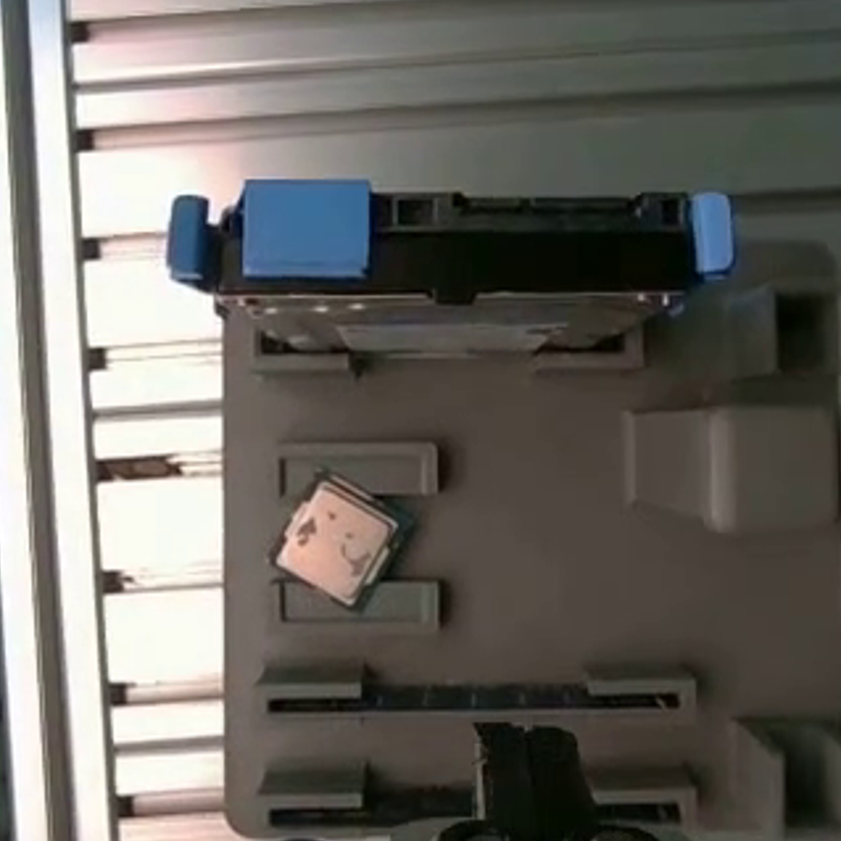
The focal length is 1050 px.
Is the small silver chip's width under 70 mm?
yes
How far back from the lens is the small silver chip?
The depth is 352 mm.
